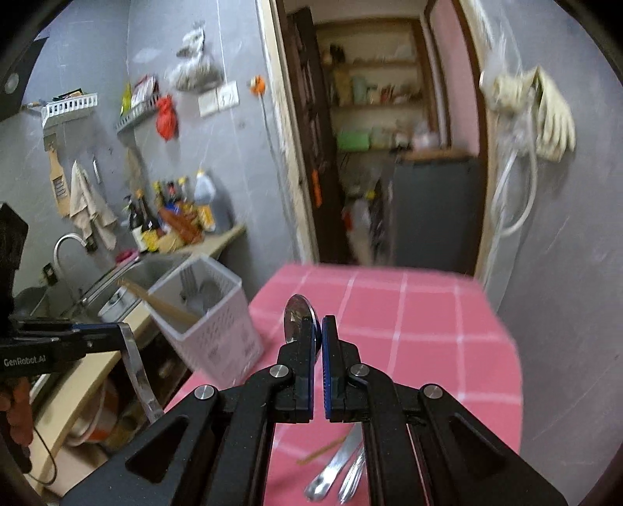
Input: Find the distance between the spot at (139, 181) and the spot at (507, 305). Answer in inches. Just the number.
Output: 66.8
Input: Which one is less deep in the scene, the spot at (271, 398) or the spot at (139, 181)?
Output: spot at (271, 398)
Input: Need the closer of the spot at (507, 305) and the spot at (485, 102) to the camera.
Output: spot at (485, 102)
Input: Depth reading at the spot at (141, 276)? Answer in inches. Just the number.
Output: 31.8
Input: Need depth of the spot at (474, 288) from the camera. Answer in inches. Just the number.
Output: 15.3
Input: In the actual world, the spot at (485, 102) is how far from the spot at (141, 276)? Answer in inches. Just the number.
Output: 56.3
Input: How far off is the spot at (181, 287) from whoever took this picture? Answer in inches. Just the number.
Output: 11.8
Input: How far apart, point to point, are the spot at (474, 288) and the spot at (271, 398)? Answer in inches. Just the number.
Output: 18.1
